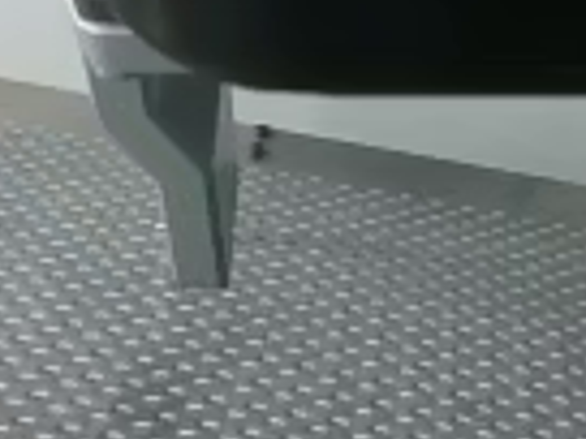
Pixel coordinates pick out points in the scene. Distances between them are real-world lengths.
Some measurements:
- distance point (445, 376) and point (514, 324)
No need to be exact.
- About 3 inches apart.
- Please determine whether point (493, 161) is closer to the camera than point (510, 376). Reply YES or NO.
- NO
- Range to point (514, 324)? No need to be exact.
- Roughly 29 inches.
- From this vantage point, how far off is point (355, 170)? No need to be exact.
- Depth: 34 inches.
